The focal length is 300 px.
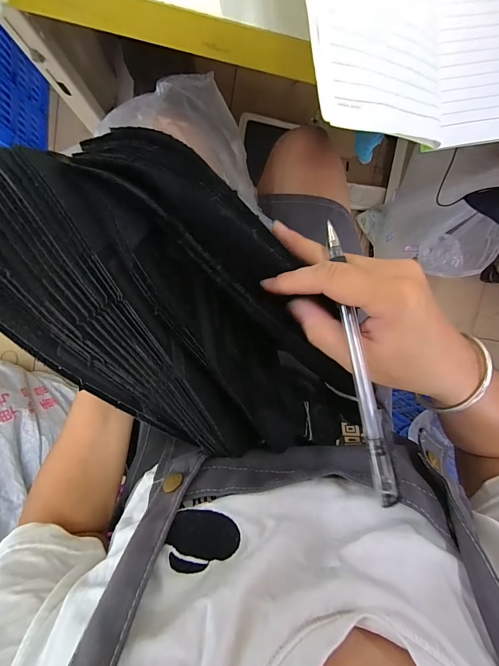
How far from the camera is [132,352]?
181 mm

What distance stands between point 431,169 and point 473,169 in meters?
0.157

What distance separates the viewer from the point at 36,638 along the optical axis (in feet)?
0.523

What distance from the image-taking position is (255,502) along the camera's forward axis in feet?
0.649

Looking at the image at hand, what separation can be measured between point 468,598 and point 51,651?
220mm

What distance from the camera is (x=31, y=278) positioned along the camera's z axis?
15.5 centimetres

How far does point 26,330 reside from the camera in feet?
0.529

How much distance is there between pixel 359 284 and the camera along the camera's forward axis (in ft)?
0.511

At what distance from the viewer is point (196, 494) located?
20.5cm

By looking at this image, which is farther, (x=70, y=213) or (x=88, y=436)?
(x=88, y=436)

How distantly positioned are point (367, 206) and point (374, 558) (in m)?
0.937

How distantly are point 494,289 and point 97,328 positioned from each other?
4.125 ft

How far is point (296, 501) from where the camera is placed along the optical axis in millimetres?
203

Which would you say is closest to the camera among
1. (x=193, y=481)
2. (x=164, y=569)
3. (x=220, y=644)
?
(x=220, y=644)

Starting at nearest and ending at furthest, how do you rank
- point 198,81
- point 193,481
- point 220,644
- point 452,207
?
point 220,644 < point 193,481 < point 198,81 < point 452,207

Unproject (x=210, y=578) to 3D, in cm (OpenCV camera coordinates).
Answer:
(-2.1, 13.6, 16.5)

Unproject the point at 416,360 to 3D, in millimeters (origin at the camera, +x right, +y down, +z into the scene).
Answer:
(94, 15, 167)

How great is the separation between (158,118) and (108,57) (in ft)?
1.989

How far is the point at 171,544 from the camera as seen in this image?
178mm

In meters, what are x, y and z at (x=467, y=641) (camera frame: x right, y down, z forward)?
(0.108, 0.152, 0.147)

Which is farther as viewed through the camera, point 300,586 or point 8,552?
point 8,552

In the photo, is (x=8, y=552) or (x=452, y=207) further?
(x=452, y=207)

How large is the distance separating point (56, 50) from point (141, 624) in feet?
2.282
